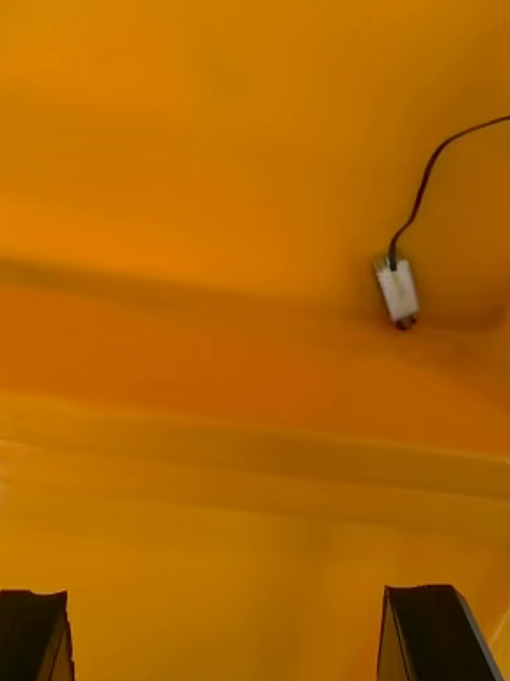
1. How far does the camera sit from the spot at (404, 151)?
219mm
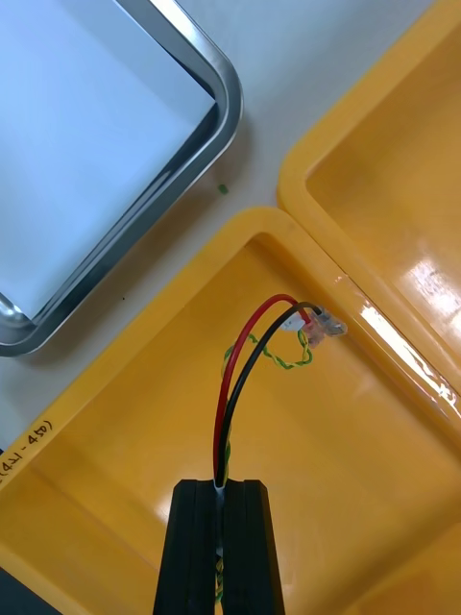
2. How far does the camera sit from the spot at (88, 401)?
236mm
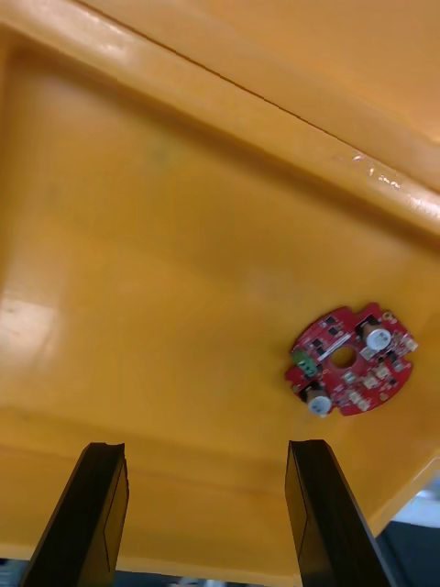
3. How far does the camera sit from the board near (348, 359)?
265mm
